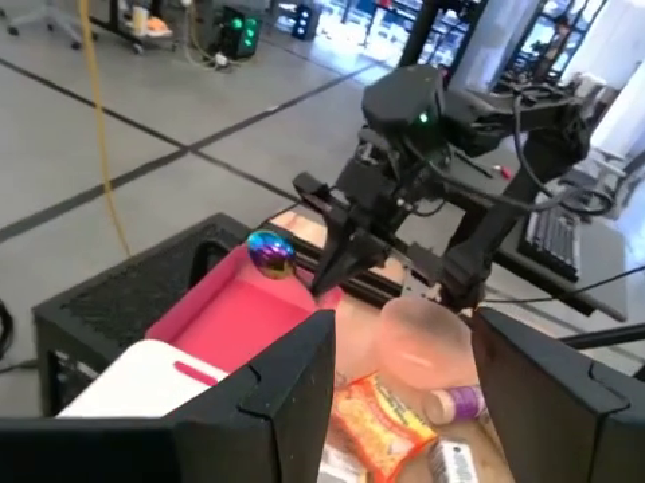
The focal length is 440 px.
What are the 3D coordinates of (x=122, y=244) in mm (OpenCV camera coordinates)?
(-871, 16, 1989)

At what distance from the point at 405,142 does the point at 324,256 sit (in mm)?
139

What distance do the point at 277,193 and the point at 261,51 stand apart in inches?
125.03

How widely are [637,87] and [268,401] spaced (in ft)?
17.655

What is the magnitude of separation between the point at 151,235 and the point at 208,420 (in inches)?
85.95

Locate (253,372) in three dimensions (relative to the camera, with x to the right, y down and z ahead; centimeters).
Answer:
(-1.1, 2.2, 7.3)

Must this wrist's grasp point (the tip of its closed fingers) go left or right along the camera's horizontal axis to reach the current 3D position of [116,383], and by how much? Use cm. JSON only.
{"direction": "left", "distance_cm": 23.0}

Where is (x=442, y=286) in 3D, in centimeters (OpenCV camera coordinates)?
(21.9, 8.2, 77.3)

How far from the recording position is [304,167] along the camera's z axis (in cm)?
315.5

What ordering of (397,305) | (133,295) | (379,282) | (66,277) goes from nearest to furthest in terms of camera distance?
(397,305) < (379,282) < (133,295) < (66,277)

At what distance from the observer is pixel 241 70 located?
4520 mm

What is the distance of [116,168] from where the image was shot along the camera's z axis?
246.8 centimetres

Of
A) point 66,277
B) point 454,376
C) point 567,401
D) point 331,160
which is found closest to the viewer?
point 567,401

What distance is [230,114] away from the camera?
3522 mm

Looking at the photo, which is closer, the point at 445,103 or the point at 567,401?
the point at 567,401

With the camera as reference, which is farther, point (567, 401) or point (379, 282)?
point (379, 282)

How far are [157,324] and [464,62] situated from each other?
0.805m

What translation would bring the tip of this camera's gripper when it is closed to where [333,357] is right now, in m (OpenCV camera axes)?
(-0.017, 0.006, -0.010)

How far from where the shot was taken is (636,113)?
13.690ft

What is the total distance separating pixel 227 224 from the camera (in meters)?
1.342

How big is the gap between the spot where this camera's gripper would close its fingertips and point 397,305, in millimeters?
621

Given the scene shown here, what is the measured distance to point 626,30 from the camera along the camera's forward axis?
13.102 feet

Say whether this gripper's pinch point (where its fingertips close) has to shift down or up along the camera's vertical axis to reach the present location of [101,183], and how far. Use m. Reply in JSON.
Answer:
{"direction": "up", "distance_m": 0.316}

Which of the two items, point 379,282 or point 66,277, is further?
point 66,277

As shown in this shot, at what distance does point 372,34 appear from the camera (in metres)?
5.276

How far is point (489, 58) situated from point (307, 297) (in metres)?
0.800

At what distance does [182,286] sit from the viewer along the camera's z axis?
1082 millimetres
